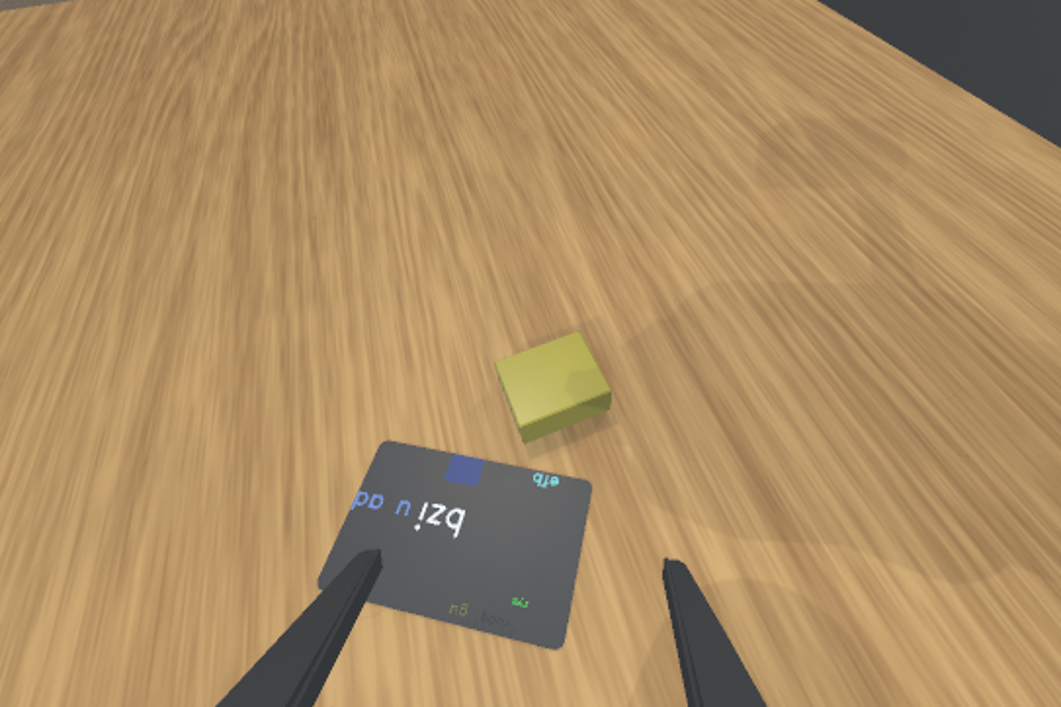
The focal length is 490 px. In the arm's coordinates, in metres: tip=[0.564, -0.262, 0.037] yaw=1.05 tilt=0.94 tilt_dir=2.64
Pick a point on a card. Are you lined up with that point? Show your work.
Card: at (467, 541)
Going straight down, the gripper lands at: (548, 610)
Offset right in the image: about -0.030 m
Offset up in the image: about 0.020 m
Image right, in the arm's axes = (cos(yaw), sin(yaw)) = (cos(1.05), sin(1.05)) = (0.498, 0.867)
Image up, in the arm's axes = (-sin(yaw), cos(yaw)) = (-0.867, 0.498)
Move = offset right * image right + offset up * image up = -0.030 * (0.498, 0.867) + 0.020 * (-0.867, 0.498) = (-0.032, -0.016) m
Goal = tip + move = (0.564, -0.262) + (-0.032, -0.016) = (0.532, -0.278) m
Distance to move = sqrt((-0.032)^2 + (-0.016)^2) = 0.036 m
Lined up (within 0.02 m)? 0.036 >= 0.02, so no
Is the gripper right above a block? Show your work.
Block: at (553, 385)
Going straight down, the gripper lands at: (548, 610)
Offset right in the image: about -0.001 m
Offset up in the image: about 0.073 m
Image right, in the arm's axes = (cos(yaw), sin(yaw)) = (cos(1.05), sin(1.05)) = (0.498, 0.867)
Image up, in the arm's axes = (-sin(yaw), cos(yaw)) = (-0.867, 0.498)
Move = offset right * image right + offset up * image up = -0.001 * (0.498, 0.867) + 0.073 * (-0.867, 0.498) = (-0.064, 0.035) m
Goal = tip + move = (0.564, -0.262) + (-0.064, 0.035) = (0.500, -0.227) m
Distance to move = sqrt((-0.064)^2 + 0.035^2) = 0.073 m
Lined up (within 0.02 m)? 0.073 >= 0.02, so no
